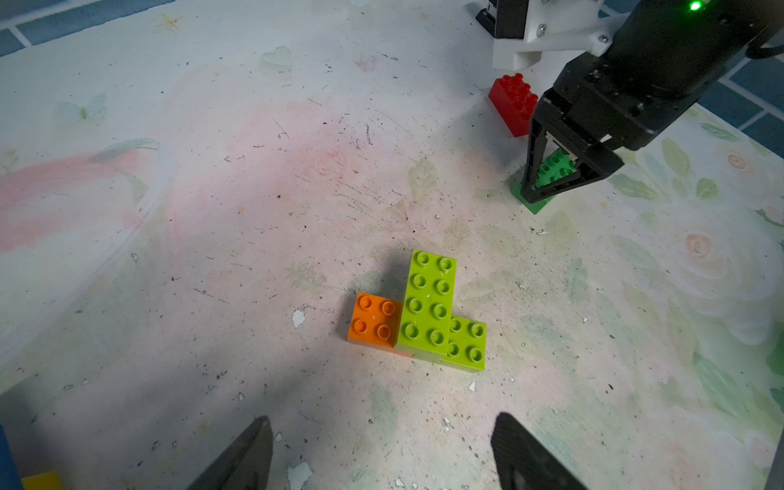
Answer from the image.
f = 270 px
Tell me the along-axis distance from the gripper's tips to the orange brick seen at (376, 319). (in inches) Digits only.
3.5
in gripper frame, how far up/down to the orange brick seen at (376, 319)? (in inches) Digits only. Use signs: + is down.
1.2
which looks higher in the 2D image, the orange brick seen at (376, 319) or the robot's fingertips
The orange brick seen at (376, 319).
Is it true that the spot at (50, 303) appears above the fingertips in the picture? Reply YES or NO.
YES.
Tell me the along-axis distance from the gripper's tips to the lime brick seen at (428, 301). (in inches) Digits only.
3.4
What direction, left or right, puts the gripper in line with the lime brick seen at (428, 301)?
right
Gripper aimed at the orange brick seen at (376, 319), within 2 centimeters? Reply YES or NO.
NO.
